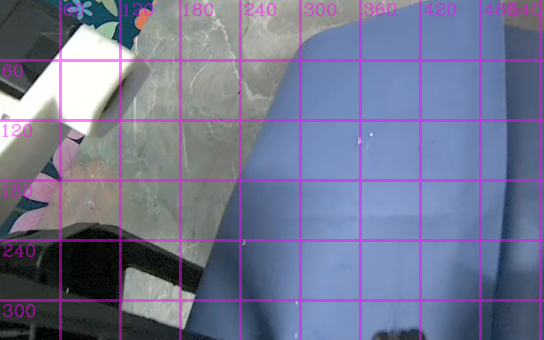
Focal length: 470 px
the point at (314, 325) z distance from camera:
0.148 m
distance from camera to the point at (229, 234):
0.198 m
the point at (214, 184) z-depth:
0.375 m
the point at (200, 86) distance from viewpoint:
0.463 m
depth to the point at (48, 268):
0.196 m
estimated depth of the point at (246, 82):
0.402 m
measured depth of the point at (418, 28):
0.145 m
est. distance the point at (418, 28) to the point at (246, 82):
0.267 m
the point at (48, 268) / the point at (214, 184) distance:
0.184 m
